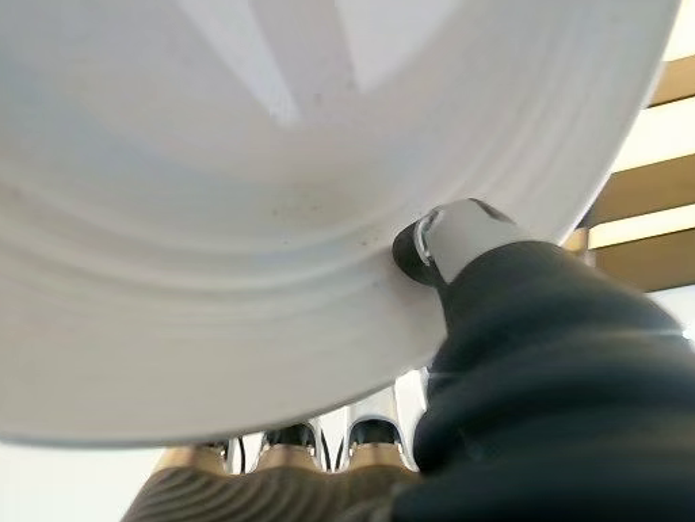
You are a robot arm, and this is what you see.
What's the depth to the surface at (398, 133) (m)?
0.133

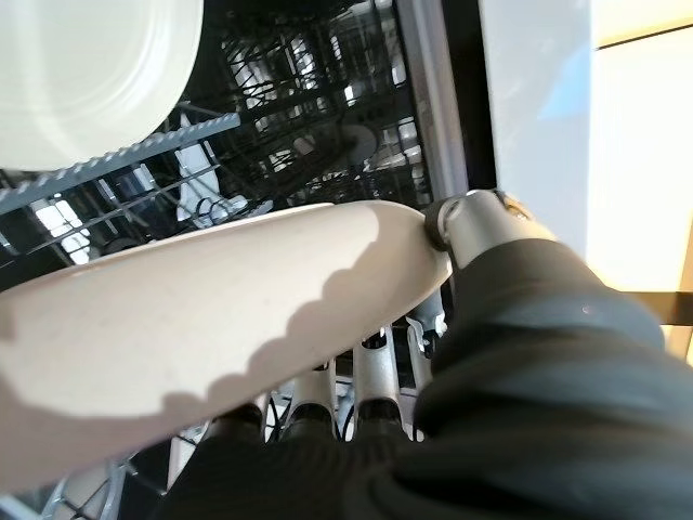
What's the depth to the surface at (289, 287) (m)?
0.086

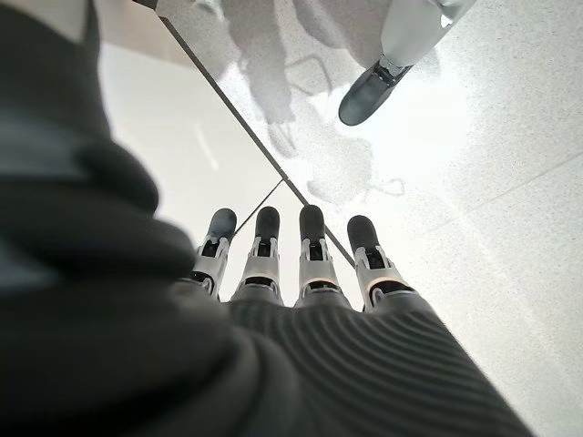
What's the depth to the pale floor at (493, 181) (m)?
0.524

